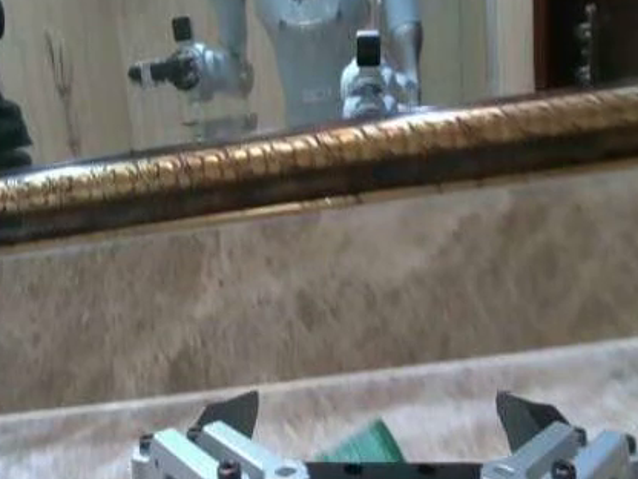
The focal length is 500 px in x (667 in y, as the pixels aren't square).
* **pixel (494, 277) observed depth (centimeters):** 44.0
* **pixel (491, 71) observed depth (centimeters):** 193.5
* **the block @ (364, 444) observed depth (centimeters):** 36.1
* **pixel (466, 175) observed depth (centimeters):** 42.6
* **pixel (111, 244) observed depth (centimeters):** 47.0
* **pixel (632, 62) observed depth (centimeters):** 117.7
